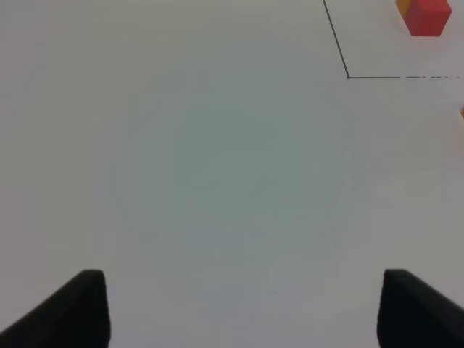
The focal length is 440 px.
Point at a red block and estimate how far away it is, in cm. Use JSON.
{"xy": [425, 18], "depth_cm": 55.6}
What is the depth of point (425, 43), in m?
0.574
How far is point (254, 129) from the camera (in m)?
0.467
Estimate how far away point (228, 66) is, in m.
0.527
